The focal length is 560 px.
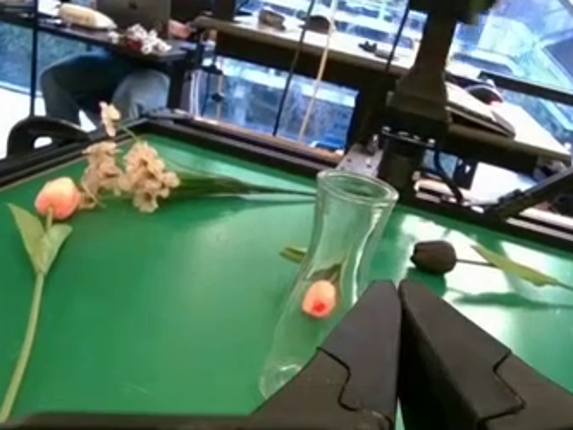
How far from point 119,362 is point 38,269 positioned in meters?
0.12

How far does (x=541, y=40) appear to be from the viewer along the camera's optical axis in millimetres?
3054

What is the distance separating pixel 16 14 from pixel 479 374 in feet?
8.41

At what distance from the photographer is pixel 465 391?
0.06m

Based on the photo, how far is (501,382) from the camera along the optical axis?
0.06 meters

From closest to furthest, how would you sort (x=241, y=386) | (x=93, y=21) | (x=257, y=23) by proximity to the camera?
(x=241, y=386) → (x=257, y=23) → (x=93, y=21)

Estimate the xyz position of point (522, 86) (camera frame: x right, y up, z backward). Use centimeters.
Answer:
(138.5, 75.2, -315.8)

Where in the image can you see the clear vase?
[336, 272]

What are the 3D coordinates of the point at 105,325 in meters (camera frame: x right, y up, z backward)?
(-0.122, -0.075, -0.388)

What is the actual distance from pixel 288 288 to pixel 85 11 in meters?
2.27

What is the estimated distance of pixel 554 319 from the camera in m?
0.53

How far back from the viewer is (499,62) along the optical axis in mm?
3182

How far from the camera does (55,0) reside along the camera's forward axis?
103.70 inches

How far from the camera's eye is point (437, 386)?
7.0 cm

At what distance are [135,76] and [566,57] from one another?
2336 mm

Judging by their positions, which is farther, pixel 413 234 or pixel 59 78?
pixel 59 78

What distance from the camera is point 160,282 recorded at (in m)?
0.45

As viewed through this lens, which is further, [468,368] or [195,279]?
[195,279]
